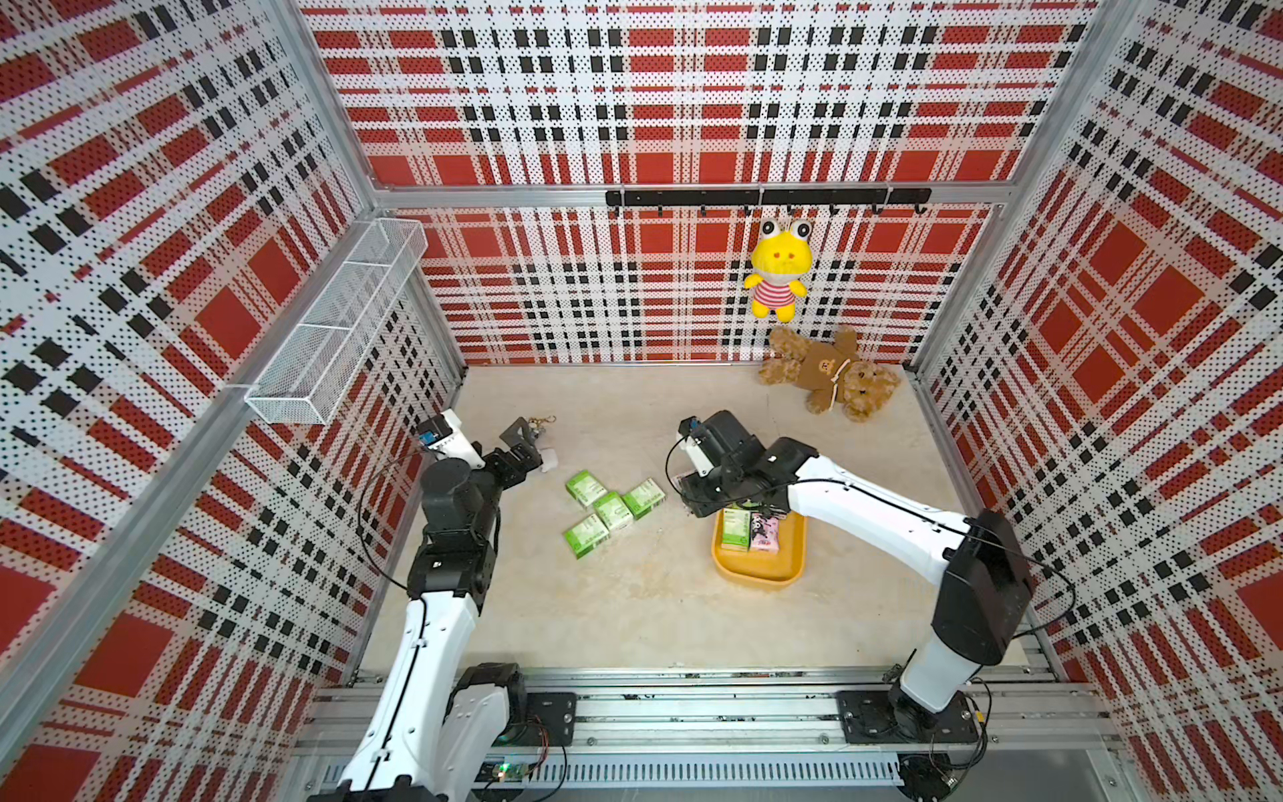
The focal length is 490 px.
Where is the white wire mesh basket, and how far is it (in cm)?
(310, 375), 70.4 cm
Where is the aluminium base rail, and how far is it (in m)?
(646, 732), 0.743 m
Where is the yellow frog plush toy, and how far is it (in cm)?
(776, 286), 100.3 cm
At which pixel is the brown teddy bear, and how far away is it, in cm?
(833, 375), 111.3 cm
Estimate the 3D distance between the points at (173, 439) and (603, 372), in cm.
82.0
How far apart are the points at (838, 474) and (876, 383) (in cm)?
60.2
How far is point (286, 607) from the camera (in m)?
0.720
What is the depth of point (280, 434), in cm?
71.4
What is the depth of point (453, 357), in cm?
121.7
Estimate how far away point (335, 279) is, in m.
0.776
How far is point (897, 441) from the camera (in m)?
1.096
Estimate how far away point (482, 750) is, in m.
0.572
